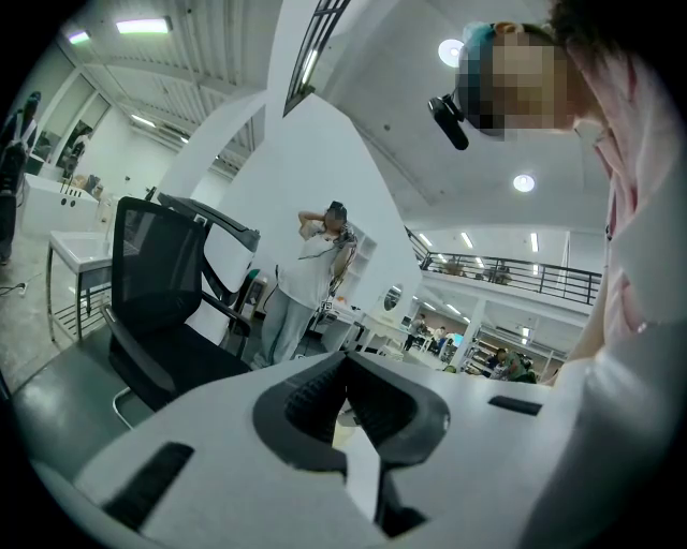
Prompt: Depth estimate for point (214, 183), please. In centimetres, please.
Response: 323.9

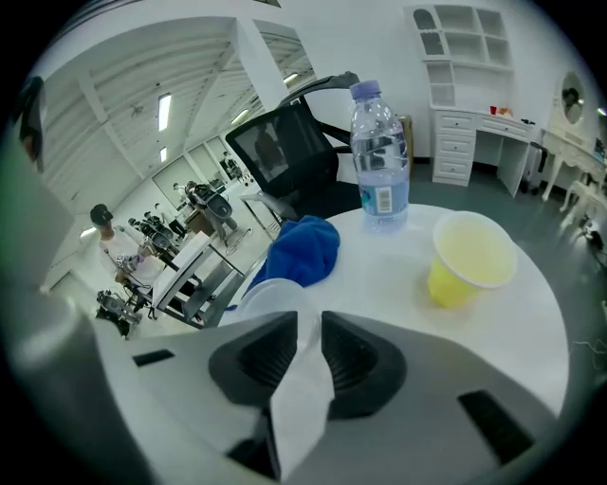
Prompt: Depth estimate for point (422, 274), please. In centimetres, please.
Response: 14.1

